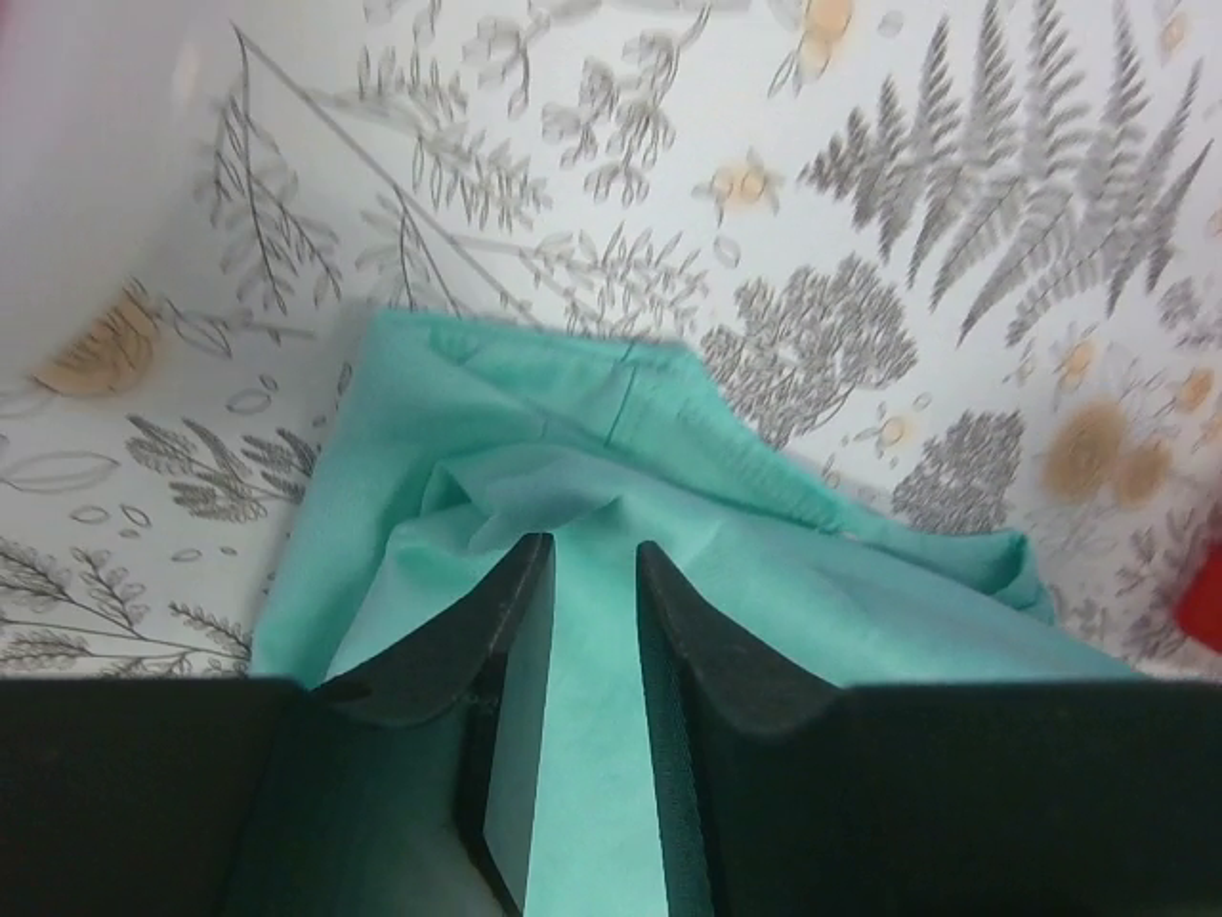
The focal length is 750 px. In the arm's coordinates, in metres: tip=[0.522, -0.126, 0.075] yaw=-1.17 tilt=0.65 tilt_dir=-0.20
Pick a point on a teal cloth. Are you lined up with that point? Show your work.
Teal cloth: at (485, 434)
Spot straight below the gripper: (545, 506)
Error right in the image ≈ -0.008 m
Error up in the image ≈ 0.013 m
Image right, in the arm's axes = (cos(yaw), sin(yaw)) = (cos(-1.17), sin(-1.17)) = (0.390, -0.921)
Image up, in the arm's axes = (-sin(yaw), cos(yaw)) = (0.921, 0.390)
Move = error right × image right + error up × image up = -0.008 × (0.390, -0.921) + 0.013 × (0.921, 0.390) = (0.009, 0.012) m
New position = tip + move = (0.522, -0.126) + (0.009, 0.012) = (0.531, -0.114) m
Length of the move = √(0.009² + 0.012²) = 0.015 m
Lined up (within 0.02 m)? 0.015 < 0.02, so yes
